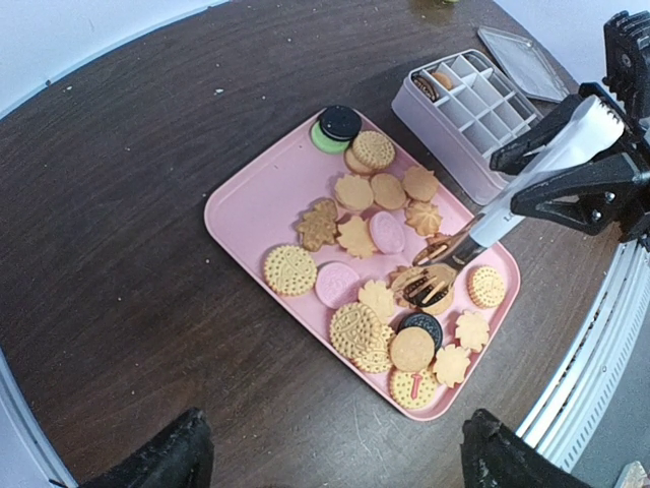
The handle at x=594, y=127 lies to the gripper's right.
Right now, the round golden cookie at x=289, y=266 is 8.6 in from the gripper tips.
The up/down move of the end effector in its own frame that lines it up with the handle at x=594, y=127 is 3.6 in up.
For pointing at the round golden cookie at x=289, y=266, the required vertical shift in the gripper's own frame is down.
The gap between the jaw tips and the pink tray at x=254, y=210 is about 10.3 in.
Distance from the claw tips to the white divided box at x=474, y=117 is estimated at 15.3 in.
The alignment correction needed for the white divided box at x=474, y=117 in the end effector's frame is 6.5 in right and 3.4 in up.
